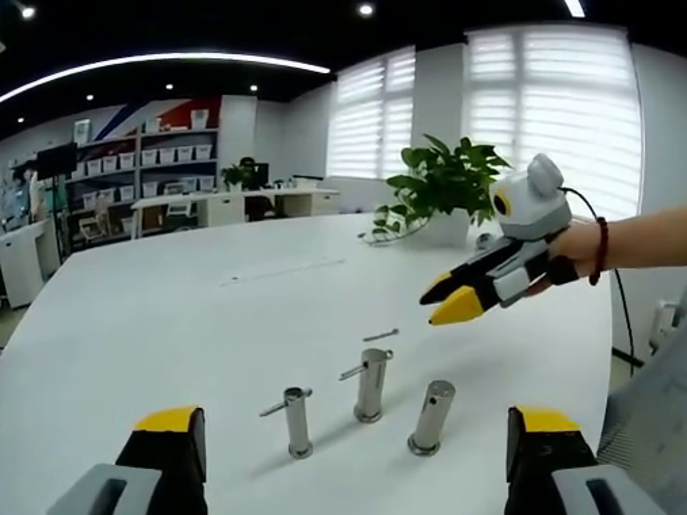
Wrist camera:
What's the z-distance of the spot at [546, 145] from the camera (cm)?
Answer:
184.5 cm
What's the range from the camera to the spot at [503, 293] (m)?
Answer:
0.225 m
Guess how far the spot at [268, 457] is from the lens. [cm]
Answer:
16.9 cm
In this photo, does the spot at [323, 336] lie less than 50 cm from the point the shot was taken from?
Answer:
yes
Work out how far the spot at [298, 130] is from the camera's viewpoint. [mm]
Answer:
5098 mm
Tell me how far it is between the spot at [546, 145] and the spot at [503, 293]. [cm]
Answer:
246.8 cm
